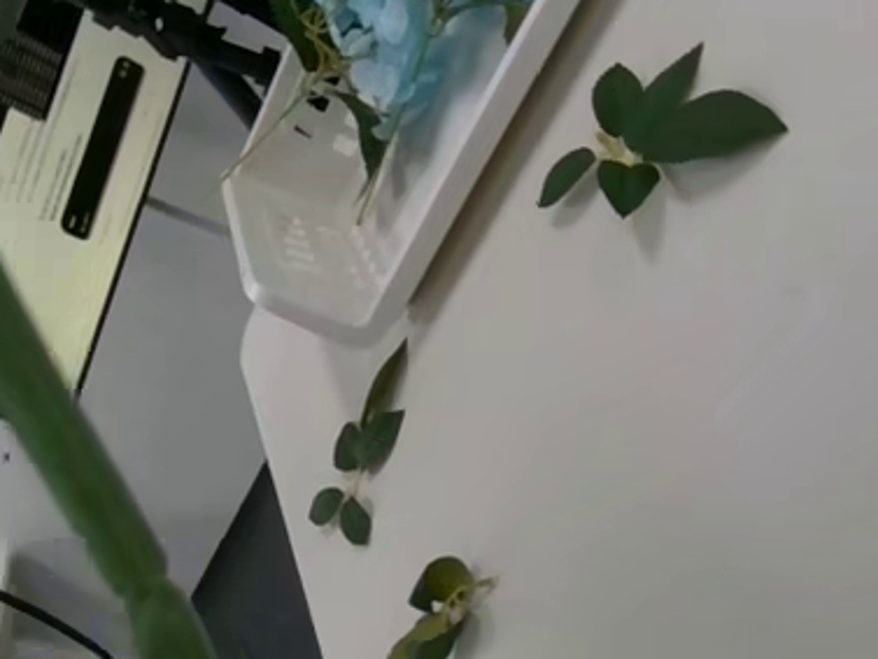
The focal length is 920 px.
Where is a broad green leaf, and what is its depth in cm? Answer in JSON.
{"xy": [562, 175], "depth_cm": 52.9}
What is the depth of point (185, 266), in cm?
258.9
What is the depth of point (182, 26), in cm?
104.2
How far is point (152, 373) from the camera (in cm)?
280.1
